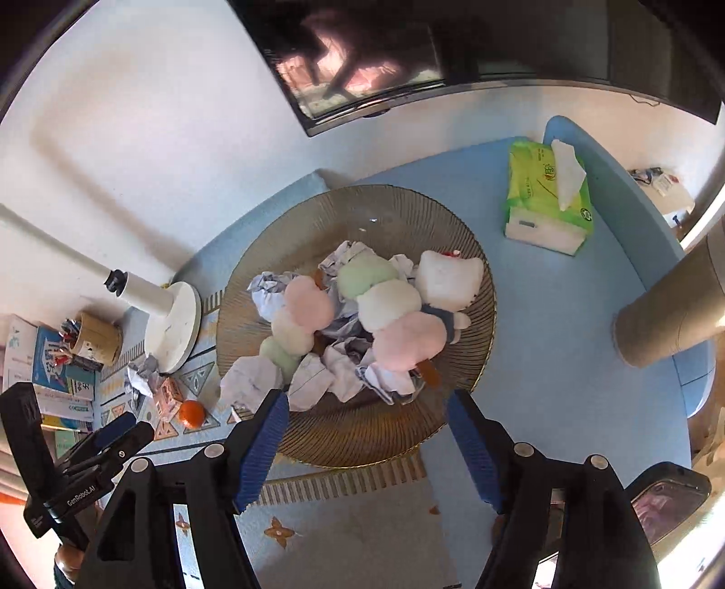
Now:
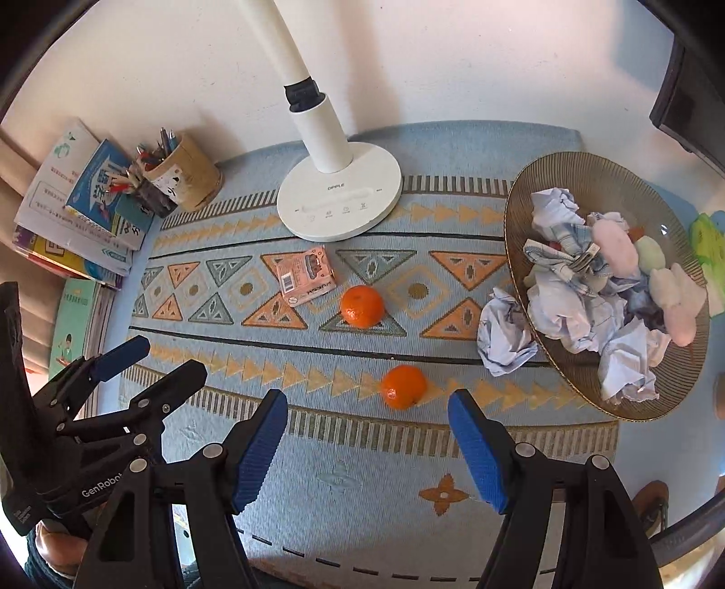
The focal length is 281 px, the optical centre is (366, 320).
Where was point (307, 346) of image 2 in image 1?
[181, 446]
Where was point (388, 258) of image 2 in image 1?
[202, 372]
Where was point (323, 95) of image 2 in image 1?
[126, 275]
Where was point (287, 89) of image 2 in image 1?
[105, 284]
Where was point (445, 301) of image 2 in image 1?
hidden
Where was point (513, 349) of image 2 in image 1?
hidden
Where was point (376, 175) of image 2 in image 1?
[183, 311]
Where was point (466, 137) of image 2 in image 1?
[236, 239]
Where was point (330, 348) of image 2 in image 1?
[190, 444]
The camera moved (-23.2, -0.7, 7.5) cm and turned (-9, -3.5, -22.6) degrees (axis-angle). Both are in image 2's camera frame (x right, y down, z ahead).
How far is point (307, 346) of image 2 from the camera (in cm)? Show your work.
Same point in image 1: (181, 446)
Lens distortion: too large to triangulate
Depth by eye ≈ 27.4 cm
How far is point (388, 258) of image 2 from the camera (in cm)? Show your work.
Same point in image 1: (202, 372)
Lens distortion: too large to triangulate
Depth by eye ≈ 28.0 cm
